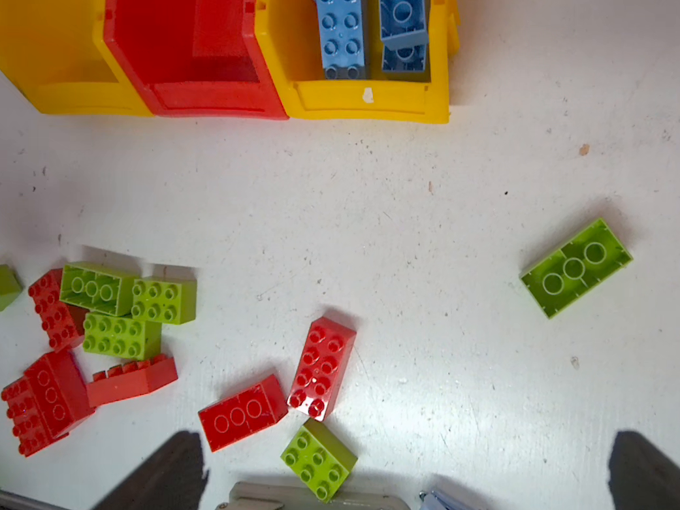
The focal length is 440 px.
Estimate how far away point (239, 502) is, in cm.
35.1
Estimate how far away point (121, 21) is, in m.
0.312
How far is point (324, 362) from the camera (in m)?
0.323
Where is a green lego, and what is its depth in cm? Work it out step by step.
Pixel: (161, 298)
Edge pixels: (132, 299), (194, 303)
Span in pixels = √((194 − 132)² + (303 − 299)²) = 62 px
Actual span ≈ 5.3 cm
Depth = focal length × actual span ÷ span in pixels = 440 × 5.3 ÷ 62 = 37.6 cm
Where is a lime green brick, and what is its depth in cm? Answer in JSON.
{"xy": [96, 287], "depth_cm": 37.9}
